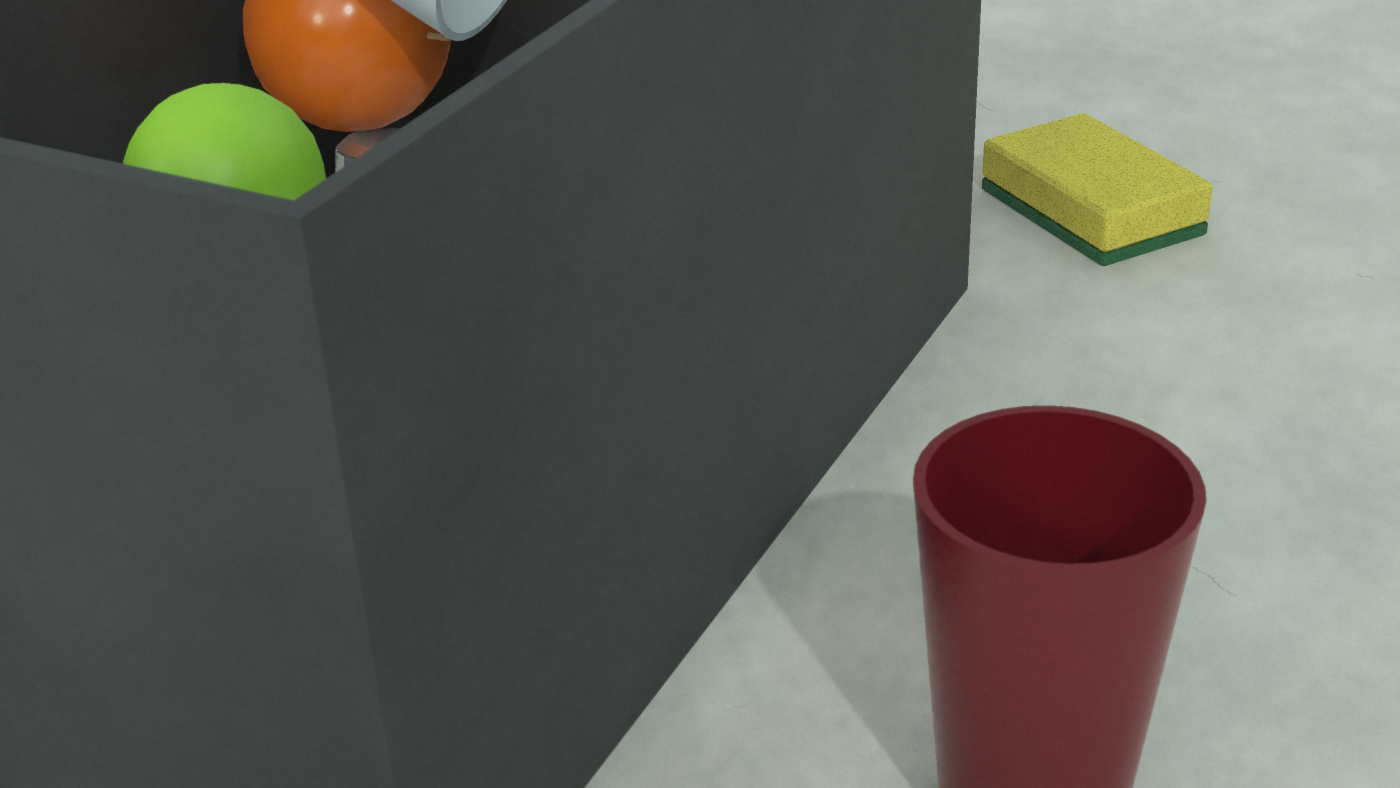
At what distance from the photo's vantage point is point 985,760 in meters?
0.481

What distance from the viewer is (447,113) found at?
0.401 meters

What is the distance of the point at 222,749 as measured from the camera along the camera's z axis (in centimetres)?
46.6

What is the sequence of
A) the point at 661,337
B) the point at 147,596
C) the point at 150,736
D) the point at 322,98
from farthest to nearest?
the point at 322,98
the point at 661,337
the point at 150,736
the point at 147,596

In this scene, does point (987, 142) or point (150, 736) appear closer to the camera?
point (150, 736)

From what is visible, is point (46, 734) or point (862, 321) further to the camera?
point (862, 321)

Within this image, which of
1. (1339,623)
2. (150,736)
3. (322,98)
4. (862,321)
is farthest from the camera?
(322,98)

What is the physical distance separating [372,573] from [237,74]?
429 millimetres

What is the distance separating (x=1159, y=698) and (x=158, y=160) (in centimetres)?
33.4

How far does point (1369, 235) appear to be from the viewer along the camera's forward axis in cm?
80.4

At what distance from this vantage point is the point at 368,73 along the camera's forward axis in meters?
0.718

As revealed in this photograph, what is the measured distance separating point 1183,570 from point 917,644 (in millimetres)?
148

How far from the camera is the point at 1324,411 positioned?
2.263 feet

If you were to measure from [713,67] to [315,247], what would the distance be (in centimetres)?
17.5

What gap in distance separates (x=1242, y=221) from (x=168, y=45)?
458 mm

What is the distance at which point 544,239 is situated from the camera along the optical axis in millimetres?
448

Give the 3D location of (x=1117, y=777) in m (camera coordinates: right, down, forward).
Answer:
(0.108, 0.099, 0.485)

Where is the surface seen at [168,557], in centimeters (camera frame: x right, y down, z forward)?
(-12.3, 3.8, 43.6)

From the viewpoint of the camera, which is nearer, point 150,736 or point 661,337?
point 150,736

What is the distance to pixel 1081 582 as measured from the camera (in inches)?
17.12

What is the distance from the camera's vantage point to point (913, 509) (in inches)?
25.47

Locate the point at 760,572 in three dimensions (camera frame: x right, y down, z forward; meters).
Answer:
(0.020, 0.059, 0.620)

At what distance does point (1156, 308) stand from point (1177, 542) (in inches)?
13.08
